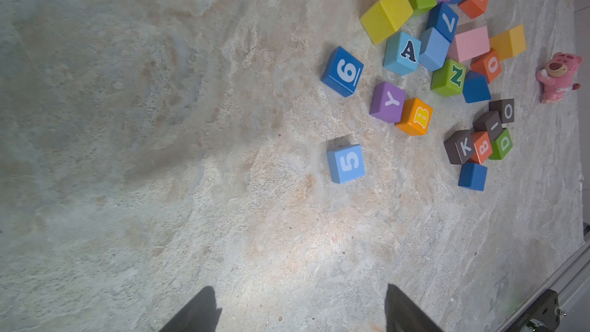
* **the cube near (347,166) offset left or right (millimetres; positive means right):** 41
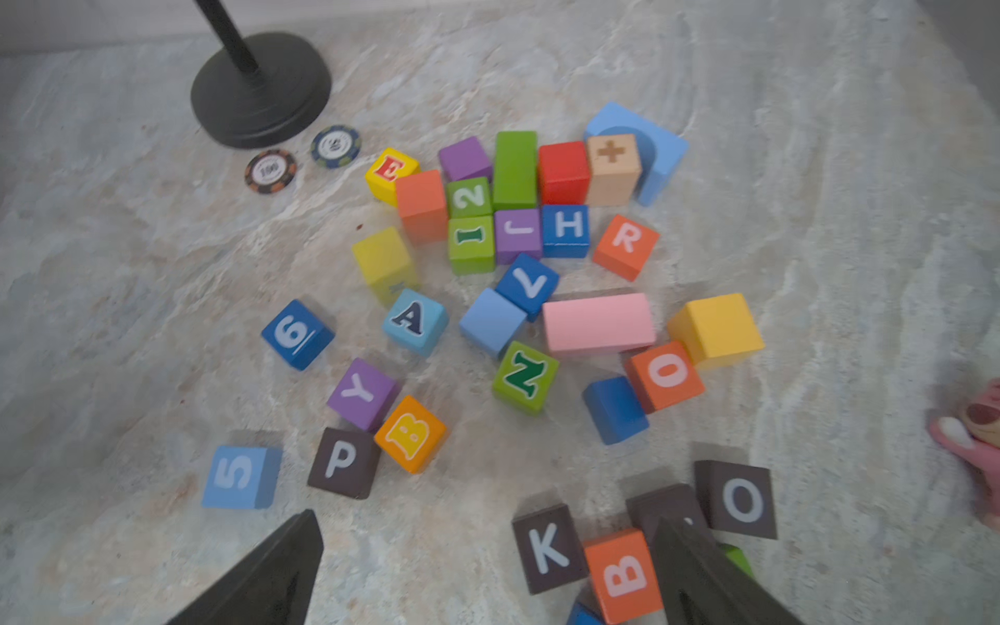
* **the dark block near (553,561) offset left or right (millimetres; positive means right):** 33
